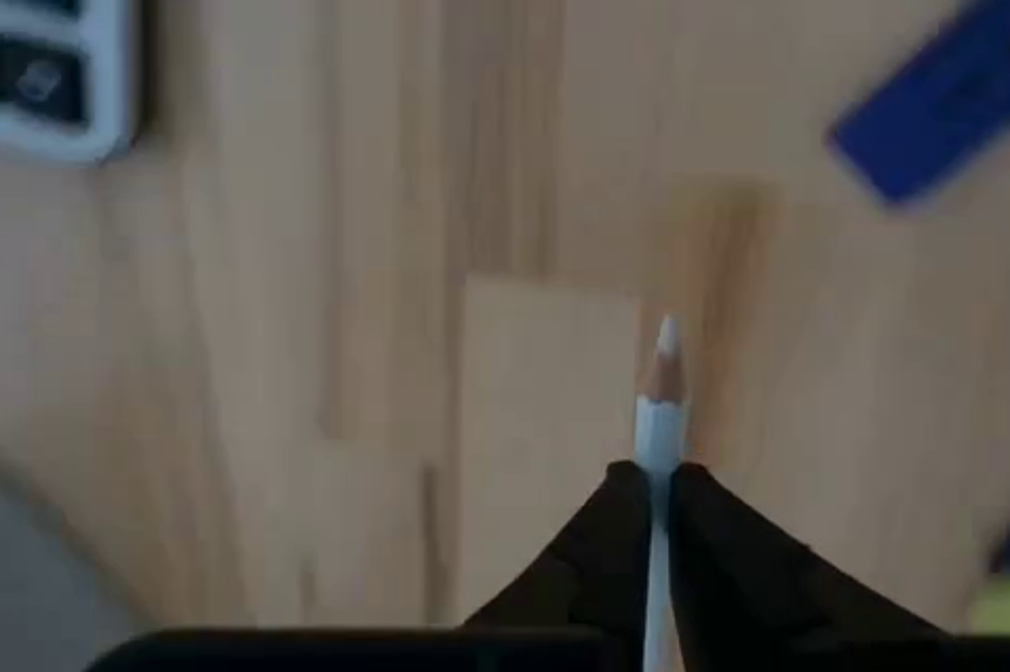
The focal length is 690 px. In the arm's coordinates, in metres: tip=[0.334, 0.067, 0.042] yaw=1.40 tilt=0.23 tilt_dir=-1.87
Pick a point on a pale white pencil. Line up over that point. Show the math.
Pale white pencil: at (654, 449)
Where the gripper would land: (701, 402)
Gap right in the image ≈ -0.002 m
Gap up in the image ≈ 0.010 m, ignoring height (the point only appears below the landing spot because of the viewpoint)
Image right, in the arm's axes = (cos(yaw), sin(yaw)) = (cos(1.40), sin(1.40)) = (0.170, 0.985)
Image up, in the arm's axes = (-sin(yaw), cos(yaw)) = (-0.985, 0.170)
Move = gap right × image right + gap up × image up = -0.002 × (0.170, 0.985) + 0.010 × (-0.985, 0.170) = (-0.010, 0.000) m
Goal = tip + move = (0.334, 0.067) + (-0.010, 0.000) = (0.324, 0.067) m
Length of the move = √((-0.010)² + 0.000²) = 0.010 m
Lined up before the move (within 0.02 m)? 0.010 < 0.02, so yes
